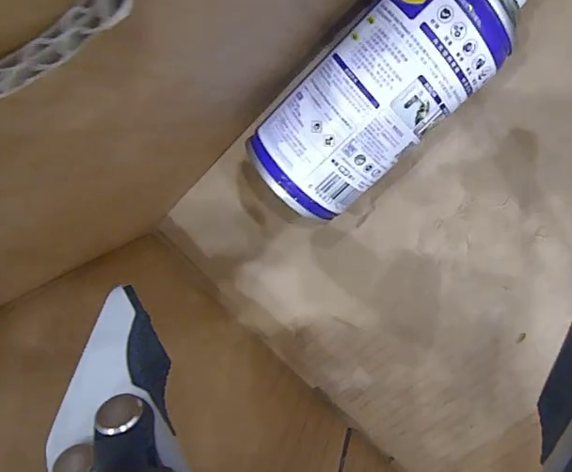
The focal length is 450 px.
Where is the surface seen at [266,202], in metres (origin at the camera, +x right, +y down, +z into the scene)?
(-0.009, -0.013, 0.215)

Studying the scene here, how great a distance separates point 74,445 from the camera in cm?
8.8

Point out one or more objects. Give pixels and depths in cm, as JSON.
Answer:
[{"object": "blue-and-white spray can", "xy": [387, 80], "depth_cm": 14.5}]

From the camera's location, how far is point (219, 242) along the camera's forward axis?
228 millimetres

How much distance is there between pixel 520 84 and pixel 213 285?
6.65 inches

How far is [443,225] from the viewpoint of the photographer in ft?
0.637

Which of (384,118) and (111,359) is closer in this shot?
(111,359)

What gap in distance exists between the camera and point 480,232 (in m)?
0.191

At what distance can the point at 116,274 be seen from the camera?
0.693ft

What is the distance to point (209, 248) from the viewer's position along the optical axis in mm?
230

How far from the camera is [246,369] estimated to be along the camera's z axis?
0.731ft

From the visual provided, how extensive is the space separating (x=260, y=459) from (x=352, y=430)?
6.3cm

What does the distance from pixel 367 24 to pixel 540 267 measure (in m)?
0.128

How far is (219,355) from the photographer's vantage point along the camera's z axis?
8.59 inches

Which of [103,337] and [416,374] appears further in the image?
[416,374]

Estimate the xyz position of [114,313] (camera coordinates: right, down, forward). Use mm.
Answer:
(-38, 18, 113)

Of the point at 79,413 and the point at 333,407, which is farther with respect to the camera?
the point at 333,407

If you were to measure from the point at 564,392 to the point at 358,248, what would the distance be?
133 mm
